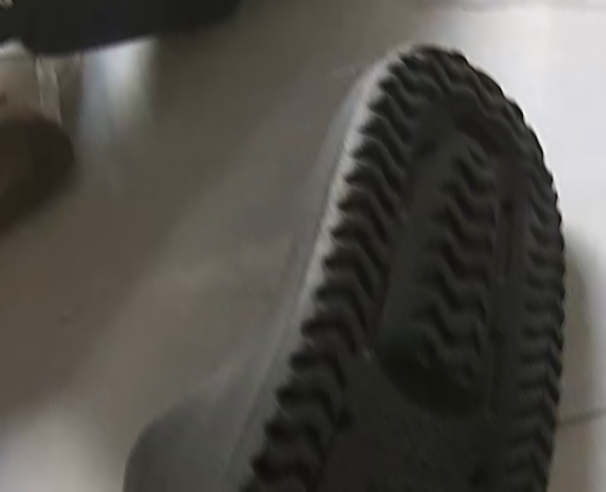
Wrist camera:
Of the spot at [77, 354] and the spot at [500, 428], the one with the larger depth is the spot at [77, 354].
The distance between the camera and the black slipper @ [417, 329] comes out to 5.9 inches.
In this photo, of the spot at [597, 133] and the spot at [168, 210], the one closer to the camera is the spot at [597, 133].
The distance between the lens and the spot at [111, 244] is 12.2 inches.
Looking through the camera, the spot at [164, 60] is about 13.7 inches away.
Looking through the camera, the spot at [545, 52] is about 11.2 inches away.
